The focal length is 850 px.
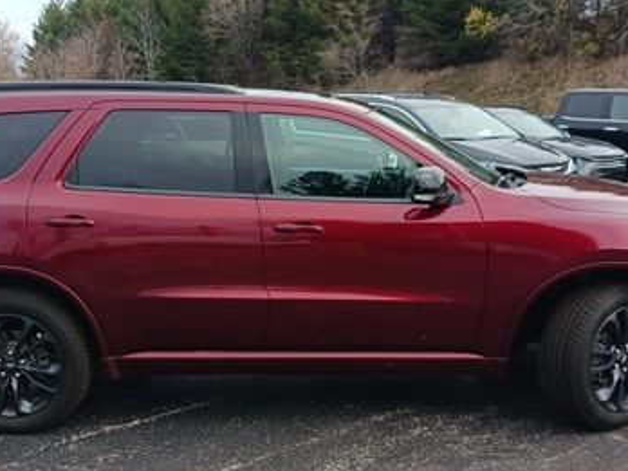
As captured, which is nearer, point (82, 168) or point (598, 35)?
point (82, 168)

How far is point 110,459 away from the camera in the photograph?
4.12 metres

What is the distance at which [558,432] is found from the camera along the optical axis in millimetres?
4386

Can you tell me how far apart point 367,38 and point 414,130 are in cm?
4592

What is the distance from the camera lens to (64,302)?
438cm

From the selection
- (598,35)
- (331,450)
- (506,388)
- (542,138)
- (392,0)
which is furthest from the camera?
(392,0)

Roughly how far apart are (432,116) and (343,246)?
824 cm

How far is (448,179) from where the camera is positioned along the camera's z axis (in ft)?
14.2

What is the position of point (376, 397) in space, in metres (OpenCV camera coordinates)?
(0.36, 0.94, 4.88)

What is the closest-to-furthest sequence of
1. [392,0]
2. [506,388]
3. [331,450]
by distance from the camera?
[331,450]
[506,388]
[392,0]

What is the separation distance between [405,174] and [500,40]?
43281 millimetres

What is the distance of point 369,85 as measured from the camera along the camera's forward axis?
4944 cm

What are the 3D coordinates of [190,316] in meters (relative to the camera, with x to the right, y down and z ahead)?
(-0.62, 0.41, 4.31)

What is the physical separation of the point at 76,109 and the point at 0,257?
2.78 feet

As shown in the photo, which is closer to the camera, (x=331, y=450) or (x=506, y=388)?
(x=331, y=450)

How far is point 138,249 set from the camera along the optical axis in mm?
4242

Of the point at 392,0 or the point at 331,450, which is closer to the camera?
the point at 331,450

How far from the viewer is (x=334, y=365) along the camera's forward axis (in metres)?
4.37

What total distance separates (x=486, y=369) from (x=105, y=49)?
5795cm

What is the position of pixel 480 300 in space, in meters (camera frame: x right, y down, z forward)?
(0.84, 0.33, 4.29)

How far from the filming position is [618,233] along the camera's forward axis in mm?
4256

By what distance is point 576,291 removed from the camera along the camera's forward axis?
436 cm

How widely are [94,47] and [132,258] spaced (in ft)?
171
